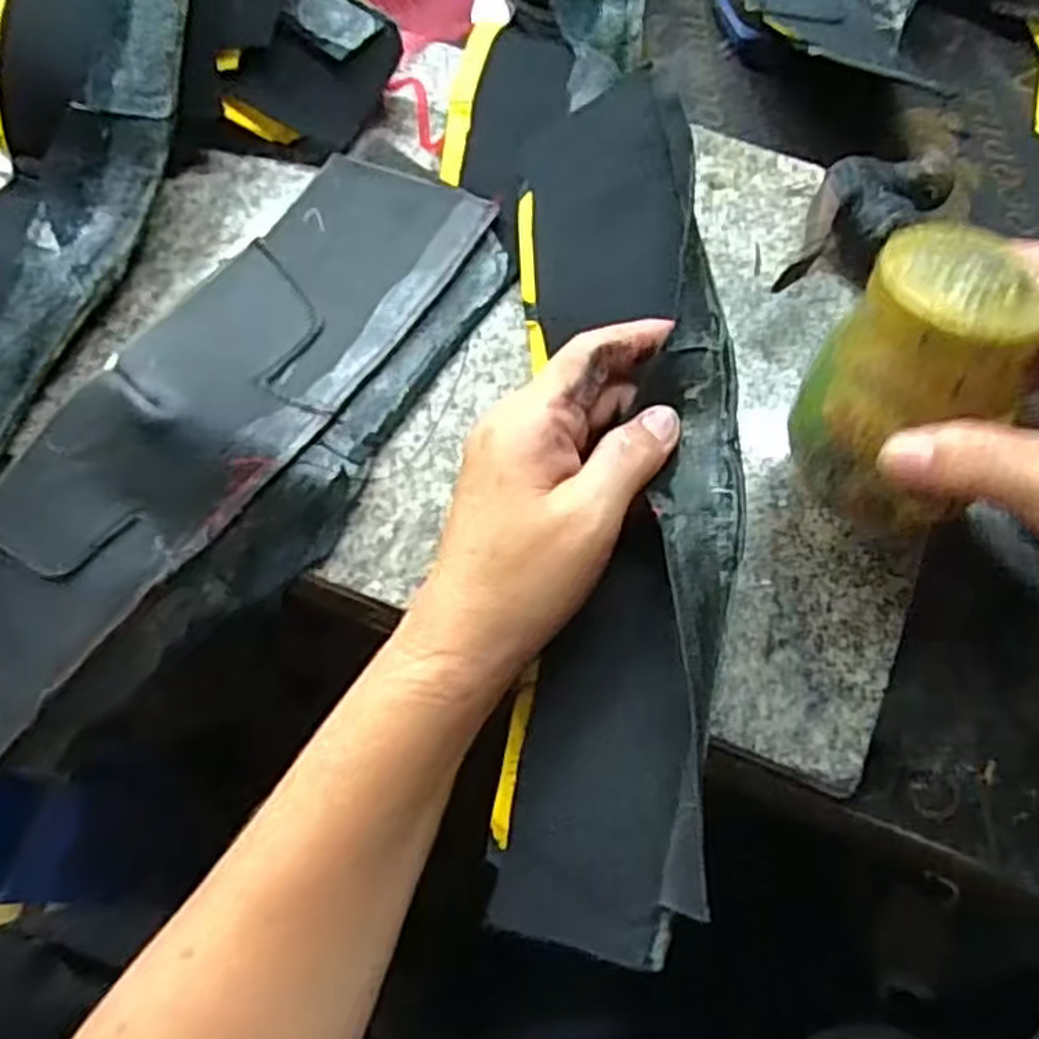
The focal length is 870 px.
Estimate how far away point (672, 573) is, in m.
0.304
